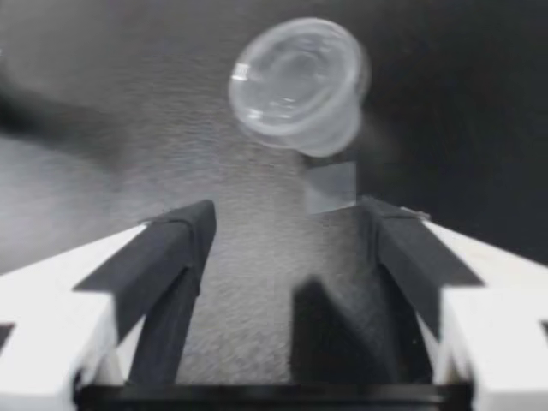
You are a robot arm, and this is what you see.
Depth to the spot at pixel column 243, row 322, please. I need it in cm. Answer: 17.6
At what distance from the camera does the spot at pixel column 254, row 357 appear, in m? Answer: 0.169
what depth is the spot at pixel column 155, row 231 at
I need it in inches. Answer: 3.8
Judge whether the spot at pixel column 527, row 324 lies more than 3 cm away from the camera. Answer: yes
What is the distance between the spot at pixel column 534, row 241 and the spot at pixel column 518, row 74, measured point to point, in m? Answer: 0.056
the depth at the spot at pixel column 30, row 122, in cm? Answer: 26.4
